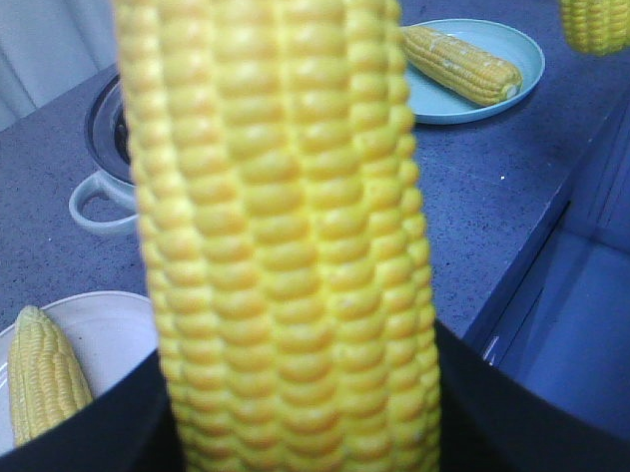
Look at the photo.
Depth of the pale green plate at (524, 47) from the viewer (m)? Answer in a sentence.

The distance from the camera to the pale green plate at (524, 47) is 0.536m.

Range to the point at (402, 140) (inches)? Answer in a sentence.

Relative to the camera, the point at (402, 140) sits at a depth of 3.1in.

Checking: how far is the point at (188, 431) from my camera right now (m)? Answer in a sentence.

The estimated depth of the point at (188, 431) from the camera is 0.081m.

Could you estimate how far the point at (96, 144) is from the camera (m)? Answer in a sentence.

Measured from the camera, the point at (96, 144) is 0.358m away.

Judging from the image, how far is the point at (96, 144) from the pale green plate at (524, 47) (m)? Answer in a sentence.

The point at (96, 144) and the pale green plate at (524, 47) are 0.448m apart.

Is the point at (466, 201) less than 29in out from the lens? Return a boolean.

true

